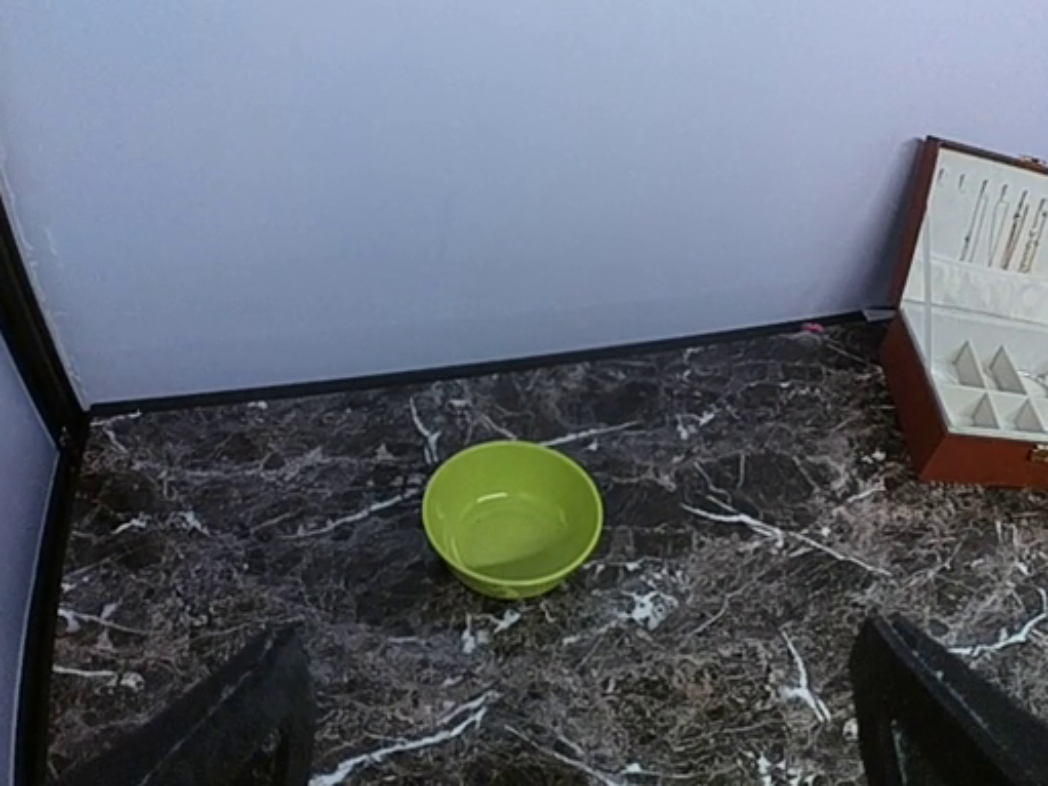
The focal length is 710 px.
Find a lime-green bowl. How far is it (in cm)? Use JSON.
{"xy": [511, 507], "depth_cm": 46.9}
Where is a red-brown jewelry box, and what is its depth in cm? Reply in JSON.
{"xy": [1003, 405], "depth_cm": 58.8}
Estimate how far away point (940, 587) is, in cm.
45.3
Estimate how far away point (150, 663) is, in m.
0.343
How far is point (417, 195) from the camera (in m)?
0.515
